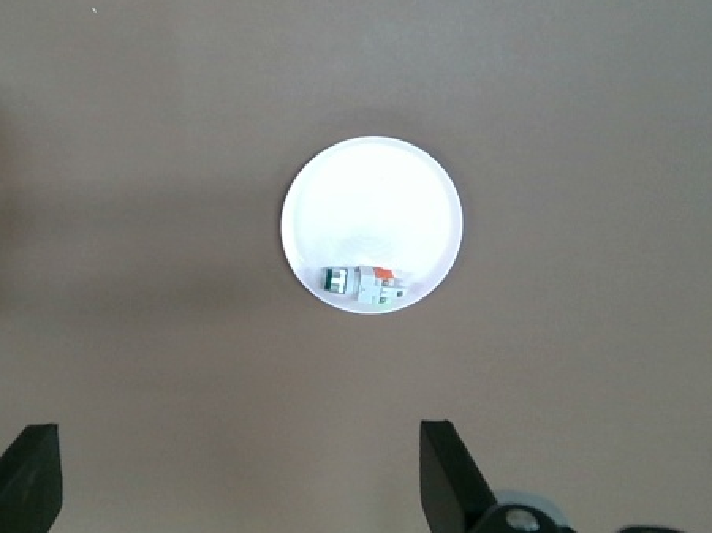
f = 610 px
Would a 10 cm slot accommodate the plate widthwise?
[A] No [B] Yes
A
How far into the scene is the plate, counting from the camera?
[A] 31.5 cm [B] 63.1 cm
B
